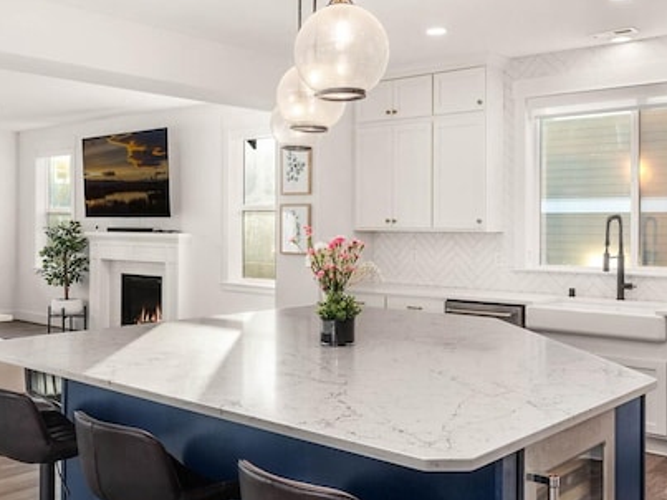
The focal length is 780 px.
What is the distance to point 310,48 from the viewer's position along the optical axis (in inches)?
99.8

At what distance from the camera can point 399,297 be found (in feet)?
19.7

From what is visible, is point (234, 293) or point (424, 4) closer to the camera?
point (424, 4)

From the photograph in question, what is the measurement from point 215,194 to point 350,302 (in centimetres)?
516

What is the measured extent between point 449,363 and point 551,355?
1.46 feet

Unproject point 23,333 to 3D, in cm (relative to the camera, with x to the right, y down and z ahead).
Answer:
(-387, 104, 937)

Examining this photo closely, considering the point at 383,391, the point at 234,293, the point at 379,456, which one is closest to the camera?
the point at 379,456

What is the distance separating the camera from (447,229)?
611 cm

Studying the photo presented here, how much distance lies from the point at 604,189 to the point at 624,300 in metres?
0.83

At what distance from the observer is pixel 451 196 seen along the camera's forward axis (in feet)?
19.9

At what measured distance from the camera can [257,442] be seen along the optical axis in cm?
236

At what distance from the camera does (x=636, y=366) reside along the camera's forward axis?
4.94m

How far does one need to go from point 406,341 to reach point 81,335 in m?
1.42

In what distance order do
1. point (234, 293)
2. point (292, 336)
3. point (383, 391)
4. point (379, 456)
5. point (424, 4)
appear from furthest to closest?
point (234, 293) > point (424, 4) > point (292, 336) > point (383, 391) > point (379, 456)

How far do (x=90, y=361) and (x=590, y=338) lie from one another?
11.5ft

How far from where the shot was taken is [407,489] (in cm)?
203

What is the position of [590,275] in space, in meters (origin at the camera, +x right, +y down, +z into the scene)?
(1.82, 0.19, 5.75)

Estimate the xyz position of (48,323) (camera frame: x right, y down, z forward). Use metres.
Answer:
(-3.69, 0.95, 9.76)

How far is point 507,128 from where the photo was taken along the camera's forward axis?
6.09 metres

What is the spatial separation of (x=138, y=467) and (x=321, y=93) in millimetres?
1351

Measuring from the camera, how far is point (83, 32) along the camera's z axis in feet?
15.4

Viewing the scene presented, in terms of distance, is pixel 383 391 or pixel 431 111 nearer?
pixel 383 391
